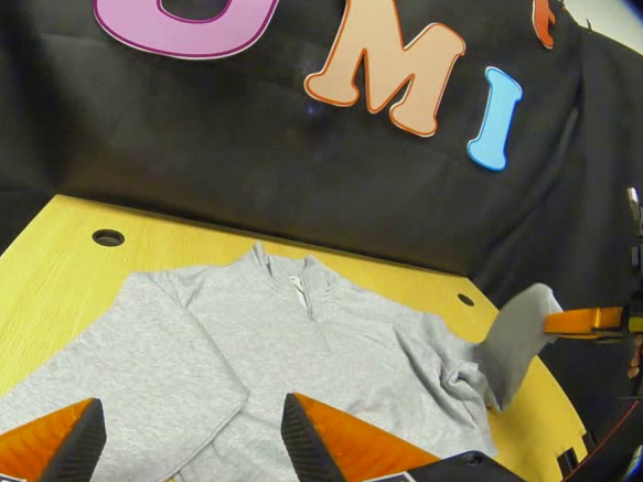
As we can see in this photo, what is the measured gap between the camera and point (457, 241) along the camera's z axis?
832 millimetres

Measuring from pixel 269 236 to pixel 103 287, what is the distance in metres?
0.37

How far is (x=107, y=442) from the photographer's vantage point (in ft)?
0.65

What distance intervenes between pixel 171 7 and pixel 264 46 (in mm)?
159

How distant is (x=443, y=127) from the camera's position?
661 mm

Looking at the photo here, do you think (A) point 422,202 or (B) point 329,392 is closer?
(B) point 329,392

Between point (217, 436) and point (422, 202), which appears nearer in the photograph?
point (217, 436)

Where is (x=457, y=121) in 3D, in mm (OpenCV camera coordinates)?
(303, -271, 668)

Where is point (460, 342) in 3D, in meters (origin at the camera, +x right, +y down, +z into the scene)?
(0.275, 0.202, 0.608)

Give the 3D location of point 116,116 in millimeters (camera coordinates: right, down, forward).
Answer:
(-306, -234, 458)

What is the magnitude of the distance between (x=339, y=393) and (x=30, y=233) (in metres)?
0.50

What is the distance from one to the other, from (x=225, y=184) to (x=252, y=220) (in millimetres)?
95

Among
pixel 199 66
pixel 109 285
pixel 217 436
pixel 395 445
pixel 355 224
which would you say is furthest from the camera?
pixel 355 224

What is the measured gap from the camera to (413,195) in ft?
2.39

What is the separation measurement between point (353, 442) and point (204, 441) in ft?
0.67

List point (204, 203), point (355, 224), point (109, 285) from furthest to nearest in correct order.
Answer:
point (355, 224) → point (204, 203) → point (109, 285)

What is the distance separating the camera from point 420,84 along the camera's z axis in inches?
23.28

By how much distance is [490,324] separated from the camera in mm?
741

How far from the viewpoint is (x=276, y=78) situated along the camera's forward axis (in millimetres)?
510

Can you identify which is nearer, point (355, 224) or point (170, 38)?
point (170, 38)

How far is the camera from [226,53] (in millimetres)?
458

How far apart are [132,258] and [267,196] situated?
0.28m

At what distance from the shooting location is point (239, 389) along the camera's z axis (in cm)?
30.1
